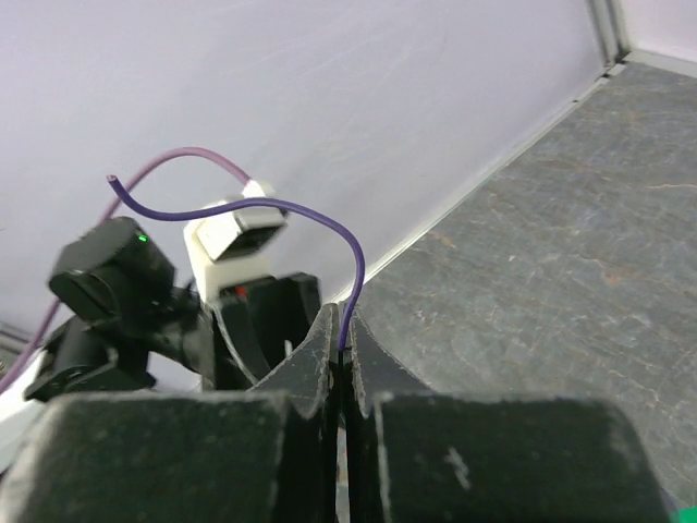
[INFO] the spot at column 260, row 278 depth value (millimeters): 304
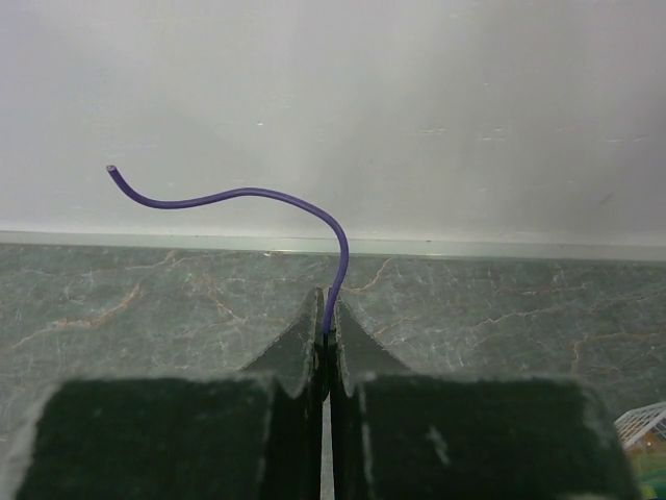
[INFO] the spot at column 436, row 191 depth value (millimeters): 467
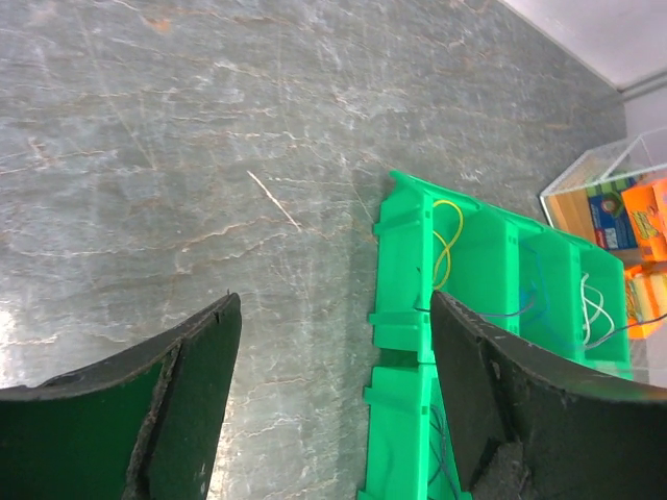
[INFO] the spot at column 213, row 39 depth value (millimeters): 348
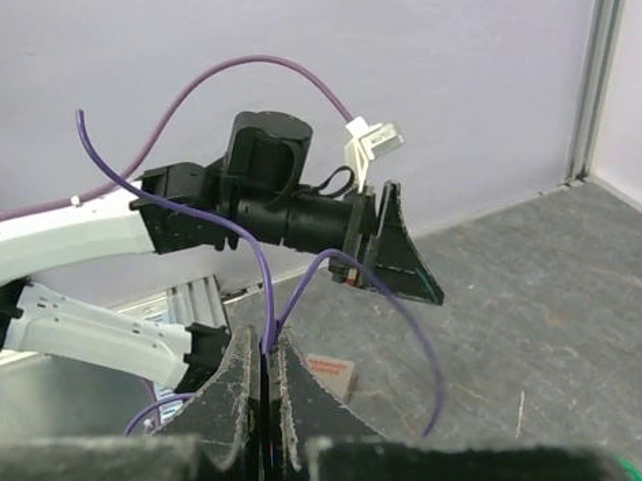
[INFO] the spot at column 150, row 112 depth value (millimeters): 767
